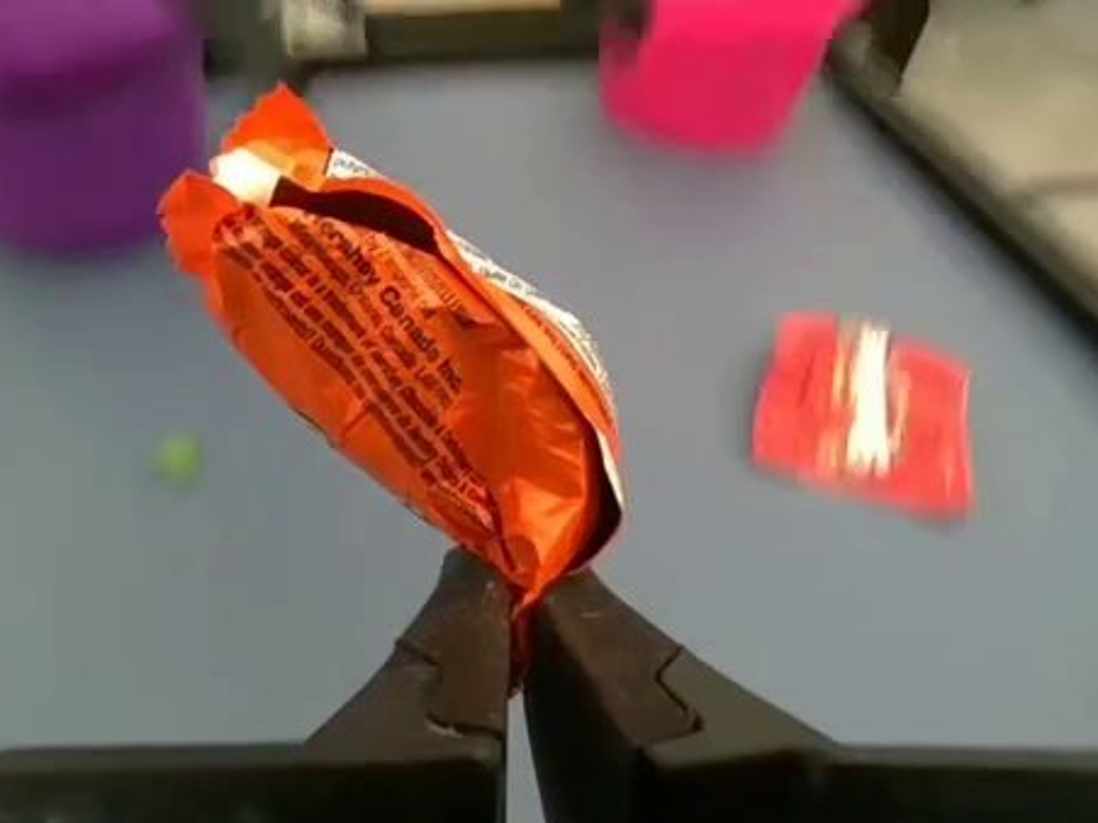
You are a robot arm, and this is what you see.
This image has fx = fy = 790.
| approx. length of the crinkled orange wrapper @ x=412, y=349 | 6.0 cm |
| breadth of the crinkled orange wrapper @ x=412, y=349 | 2.8 cm |
